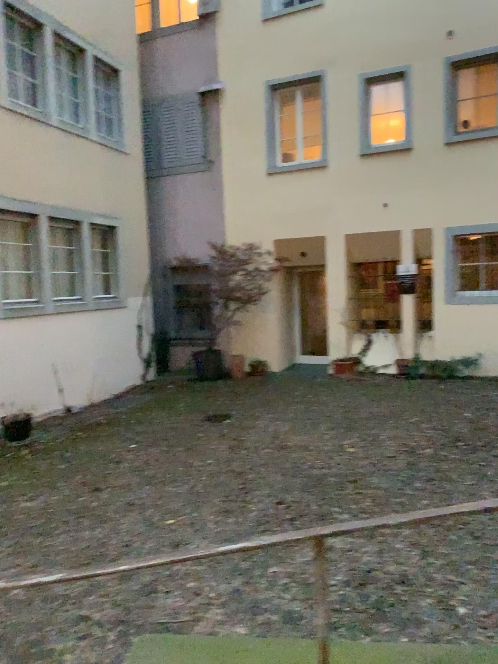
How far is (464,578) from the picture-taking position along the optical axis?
10.1ft

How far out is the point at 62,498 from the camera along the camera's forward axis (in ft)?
15.2

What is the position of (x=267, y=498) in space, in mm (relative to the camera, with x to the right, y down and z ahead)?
(158, 1426, 4523)

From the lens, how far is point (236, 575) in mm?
3336

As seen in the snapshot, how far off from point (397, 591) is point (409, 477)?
1883mm

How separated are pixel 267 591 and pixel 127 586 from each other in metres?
0.86

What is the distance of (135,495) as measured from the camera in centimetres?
468

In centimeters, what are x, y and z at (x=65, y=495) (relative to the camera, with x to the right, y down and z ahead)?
(-157, 146, 470)

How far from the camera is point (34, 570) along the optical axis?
3477 mm

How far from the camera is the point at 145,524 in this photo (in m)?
4.13

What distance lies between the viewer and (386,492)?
4.43 meters

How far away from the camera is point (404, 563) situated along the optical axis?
10.7 ft

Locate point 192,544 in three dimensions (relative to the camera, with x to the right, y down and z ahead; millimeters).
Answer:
(-382, 1501, 3752)

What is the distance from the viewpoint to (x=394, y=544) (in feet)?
11.5
